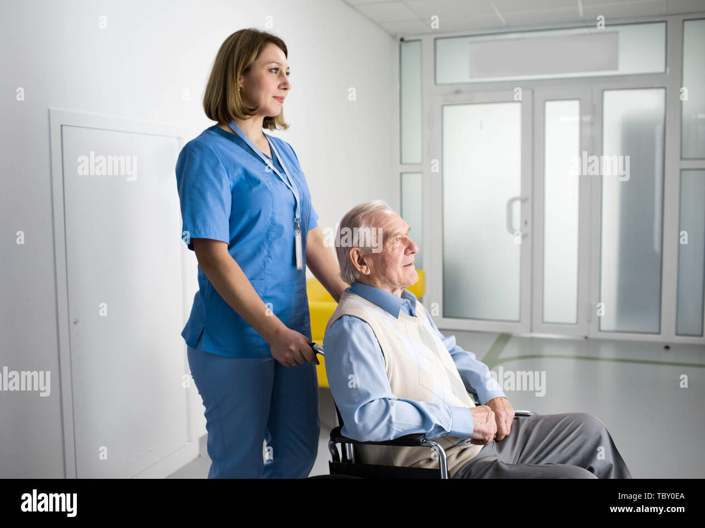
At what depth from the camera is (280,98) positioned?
1.95m

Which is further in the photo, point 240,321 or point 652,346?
point 652,346

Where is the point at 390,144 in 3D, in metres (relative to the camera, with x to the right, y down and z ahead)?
(0.38, -1.20, 6.53)

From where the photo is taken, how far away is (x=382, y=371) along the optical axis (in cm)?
175

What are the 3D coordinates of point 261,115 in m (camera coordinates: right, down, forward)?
(-0.27, -0.44, 1.93)

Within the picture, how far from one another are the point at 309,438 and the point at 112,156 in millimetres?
1486

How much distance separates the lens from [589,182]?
19.6ft

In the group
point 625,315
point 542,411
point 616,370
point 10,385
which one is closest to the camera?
point 10,385

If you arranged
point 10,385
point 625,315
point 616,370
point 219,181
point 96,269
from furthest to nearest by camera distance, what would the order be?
point 625,315
point 616,370
point 96,269
point 10,385
point 219,181

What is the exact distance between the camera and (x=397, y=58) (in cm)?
648

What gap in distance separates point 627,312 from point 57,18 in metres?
5.29

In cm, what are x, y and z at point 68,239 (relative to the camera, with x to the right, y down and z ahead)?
(-108, -9, 248)

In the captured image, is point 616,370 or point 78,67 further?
point 616,370

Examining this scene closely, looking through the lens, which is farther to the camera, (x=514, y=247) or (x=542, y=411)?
(x=514, y=247)

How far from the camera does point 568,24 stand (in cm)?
592

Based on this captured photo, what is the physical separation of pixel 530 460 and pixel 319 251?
0.91m

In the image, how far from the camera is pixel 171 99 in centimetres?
309

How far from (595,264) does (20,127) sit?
508 centimetres

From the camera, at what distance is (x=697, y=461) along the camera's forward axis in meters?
3.28

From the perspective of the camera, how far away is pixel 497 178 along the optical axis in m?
6.28

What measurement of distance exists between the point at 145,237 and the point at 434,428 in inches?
68.9

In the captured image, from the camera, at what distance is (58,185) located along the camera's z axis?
7.91ft

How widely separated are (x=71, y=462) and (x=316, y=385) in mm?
1173
